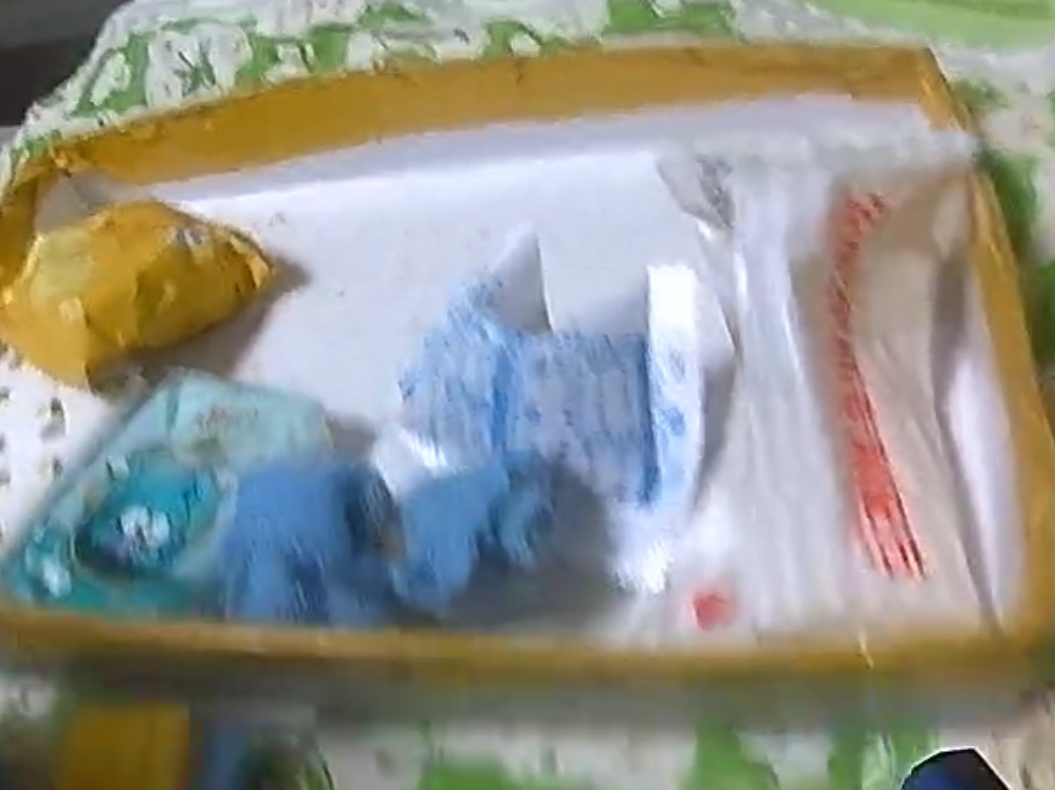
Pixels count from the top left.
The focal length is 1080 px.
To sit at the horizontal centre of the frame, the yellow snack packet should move right.
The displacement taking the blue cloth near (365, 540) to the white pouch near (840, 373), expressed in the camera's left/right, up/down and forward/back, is 0.092 m right, 0.032 m up and 0.009 m back.
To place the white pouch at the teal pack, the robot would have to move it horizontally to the left in the image.
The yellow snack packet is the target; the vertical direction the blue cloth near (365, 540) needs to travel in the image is up.
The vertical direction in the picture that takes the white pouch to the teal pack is down.
